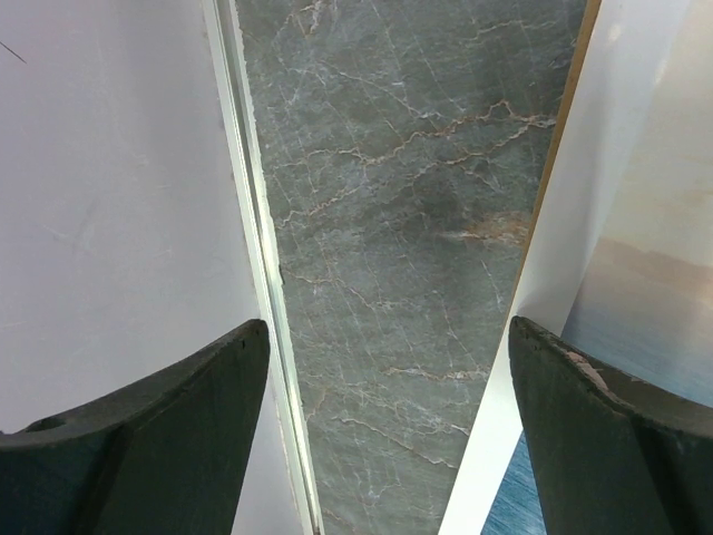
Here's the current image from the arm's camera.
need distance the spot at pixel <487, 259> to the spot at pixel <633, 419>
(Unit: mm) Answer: ~81 mm
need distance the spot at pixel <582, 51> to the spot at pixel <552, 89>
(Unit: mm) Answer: ~11 mm
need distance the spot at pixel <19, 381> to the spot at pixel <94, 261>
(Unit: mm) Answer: ~61 mm
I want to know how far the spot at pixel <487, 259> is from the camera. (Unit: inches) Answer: ~5.8 in
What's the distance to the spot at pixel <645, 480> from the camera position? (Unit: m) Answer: ~0.067 m
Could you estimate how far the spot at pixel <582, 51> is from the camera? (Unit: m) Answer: ~0.112 m
